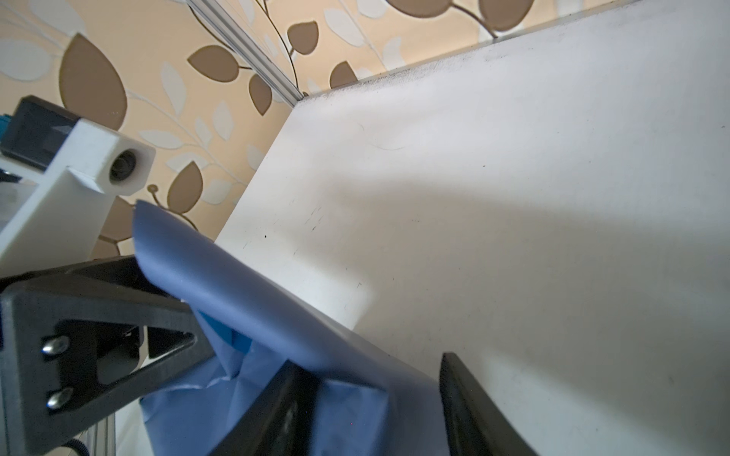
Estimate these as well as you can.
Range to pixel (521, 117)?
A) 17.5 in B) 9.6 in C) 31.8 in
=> B
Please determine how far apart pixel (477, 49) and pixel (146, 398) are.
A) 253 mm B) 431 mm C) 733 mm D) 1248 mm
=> B
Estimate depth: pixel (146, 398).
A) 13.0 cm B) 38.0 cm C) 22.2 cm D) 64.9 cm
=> A
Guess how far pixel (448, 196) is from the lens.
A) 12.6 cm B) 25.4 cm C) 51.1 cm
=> B
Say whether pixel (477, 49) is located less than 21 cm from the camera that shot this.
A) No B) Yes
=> A
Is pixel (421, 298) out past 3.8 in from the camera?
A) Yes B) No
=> A
